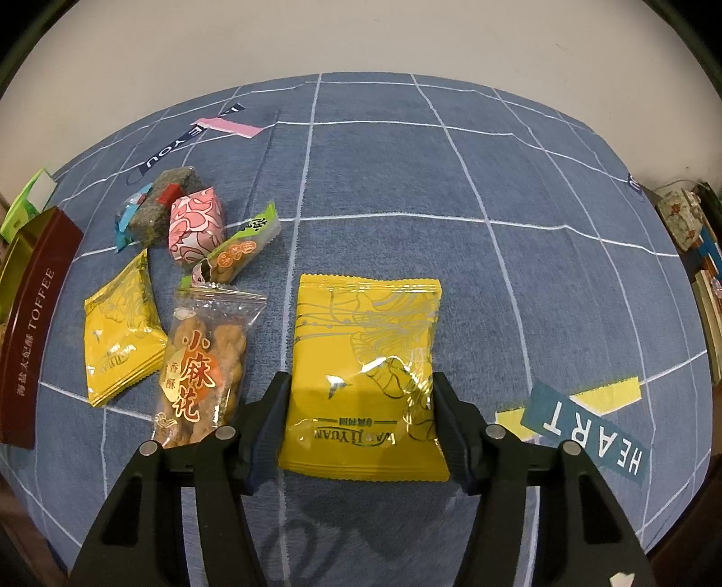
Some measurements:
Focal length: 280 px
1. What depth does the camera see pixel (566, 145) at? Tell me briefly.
Pixel (566, 145) sits about 23.6 centimeters away.
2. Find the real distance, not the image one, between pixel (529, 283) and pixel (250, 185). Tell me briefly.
I get 20.2 centimeters.
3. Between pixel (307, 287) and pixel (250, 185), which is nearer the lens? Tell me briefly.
Going with pixel (307, 287).
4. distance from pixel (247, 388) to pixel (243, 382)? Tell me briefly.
0.4 centimeters
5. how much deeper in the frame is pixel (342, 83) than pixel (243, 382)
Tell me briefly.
14.0 centimeters.
